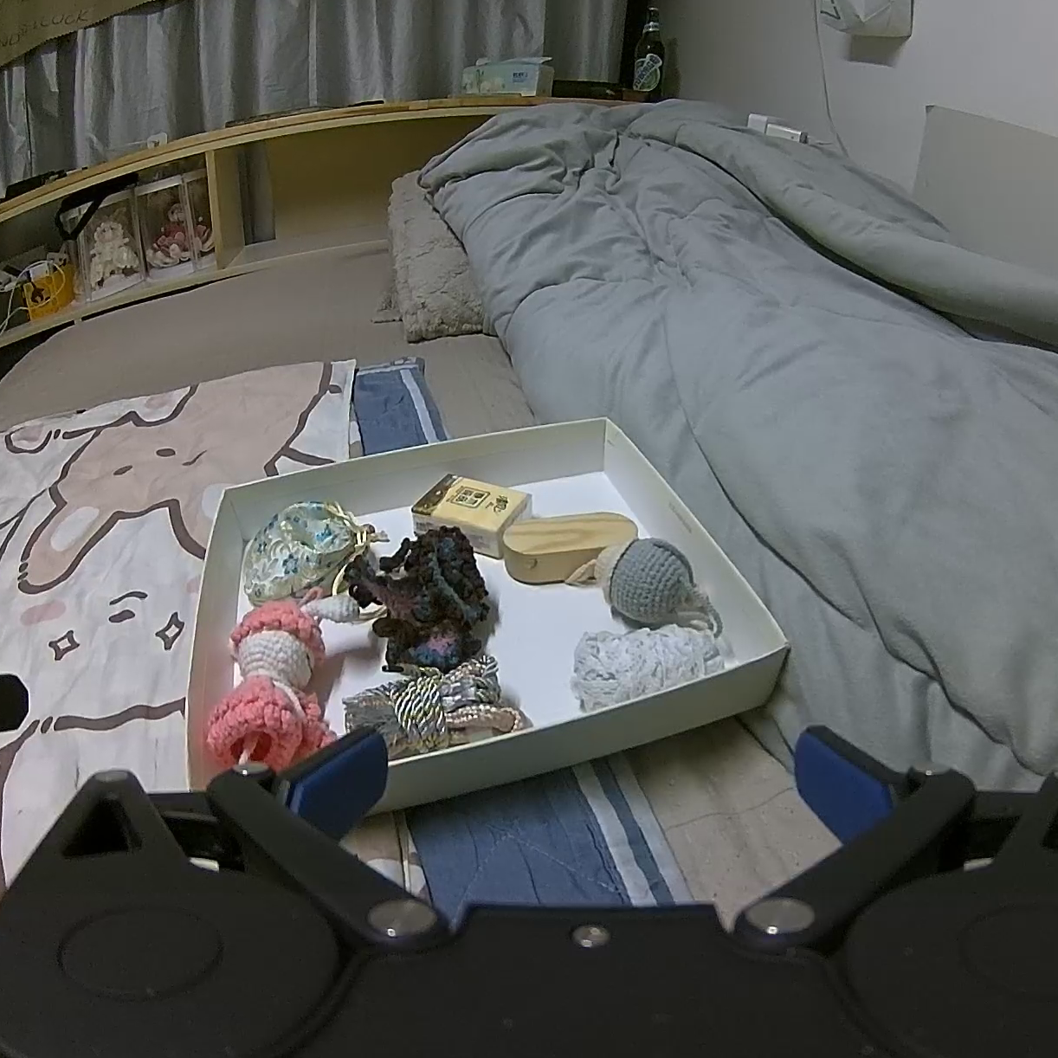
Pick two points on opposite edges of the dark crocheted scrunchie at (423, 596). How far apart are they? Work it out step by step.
Physical span: about 7.1 cm
Edges: (373, 623), (485, 583)
Span in the image = sqrt((485 - 373)^2 + (623 - 583)^2) = 119 px
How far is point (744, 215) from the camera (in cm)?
68.9
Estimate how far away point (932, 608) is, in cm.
26.5
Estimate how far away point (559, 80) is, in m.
1.088
